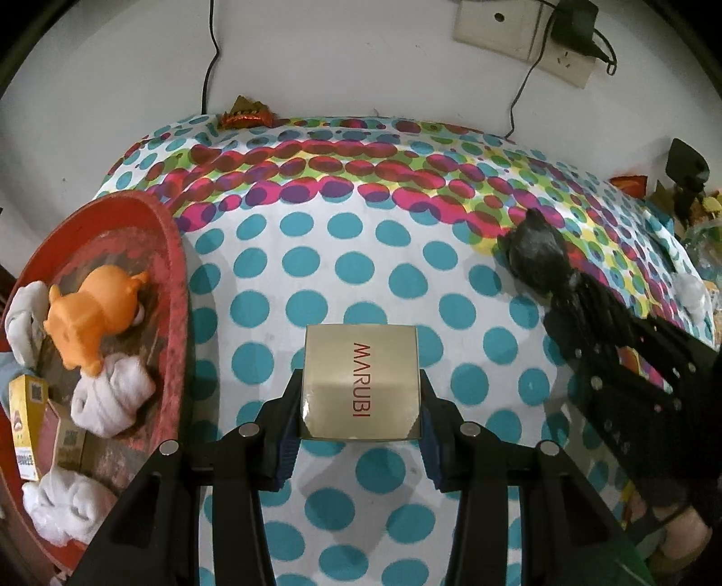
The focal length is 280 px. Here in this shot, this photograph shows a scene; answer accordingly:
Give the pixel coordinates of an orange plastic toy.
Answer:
(90,311)

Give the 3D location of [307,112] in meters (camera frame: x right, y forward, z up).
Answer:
(-0.064, 0.273, 0.233)

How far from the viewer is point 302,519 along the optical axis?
4.17 inches

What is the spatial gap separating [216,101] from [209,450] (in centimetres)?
37.5

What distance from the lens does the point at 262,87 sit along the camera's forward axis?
0.237m

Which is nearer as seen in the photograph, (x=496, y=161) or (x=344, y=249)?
(x=344, y=249)

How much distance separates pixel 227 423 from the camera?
0.416ft

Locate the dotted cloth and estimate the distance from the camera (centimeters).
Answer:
(316, 252), 17.8 centimeters

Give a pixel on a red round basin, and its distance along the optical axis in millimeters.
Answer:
(176,279), 121 millimeters

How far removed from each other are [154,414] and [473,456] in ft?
0.543

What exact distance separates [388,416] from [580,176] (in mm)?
392

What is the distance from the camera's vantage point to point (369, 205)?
0.198 m

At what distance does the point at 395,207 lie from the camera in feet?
0.652

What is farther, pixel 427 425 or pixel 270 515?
pixel 270 515

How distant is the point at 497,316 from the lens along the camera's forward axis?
6.32 inches

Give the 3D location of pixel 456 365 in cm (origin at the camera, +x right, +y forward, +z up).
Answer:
(5.4, 14.6, -3.3)

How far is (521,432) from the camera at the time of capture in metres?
0.127

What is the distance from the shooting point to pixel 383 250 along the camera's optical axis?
0.179 m

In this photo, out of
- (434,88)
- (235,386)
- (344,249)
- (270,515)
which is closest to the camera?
(270,515)

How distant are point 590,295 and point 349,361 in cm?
14.5
